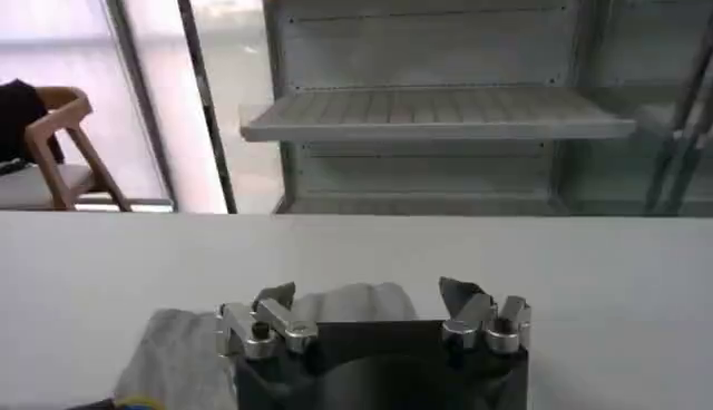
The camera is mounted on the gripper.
I'd like the distance from the camera to the surface at (269, 18). Round it.
about 112 centimetres
distance camera the surface at (658, 223)
Round it.
about 33 centimetres
ok so the surface at (289, 166) and the surface at (18, 237), which one is further away from the camera in this shot
the surface at (289, 166)
Does the surface at (342, 162) appear deeper in the image than the surface at (159, 189)? Write 1 for yes and 0 for no.
0
Is the surface at (439, 69) less than 50 centimetres from the camera? Write 1 for yes and 0 for no.
0
Could you work out the distance between the surface at (159, 189) and the surface at (269, 18)? Round it.
about 108 centimetres
